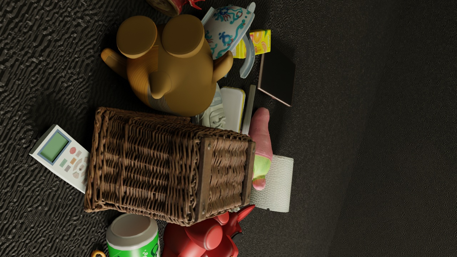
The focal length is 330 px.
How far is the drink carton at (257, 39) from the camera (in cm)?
80.5
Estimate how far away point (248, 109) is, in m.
0.82
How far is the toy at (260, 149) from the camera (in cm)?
90.5
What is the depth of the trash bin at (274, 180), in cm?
101.5
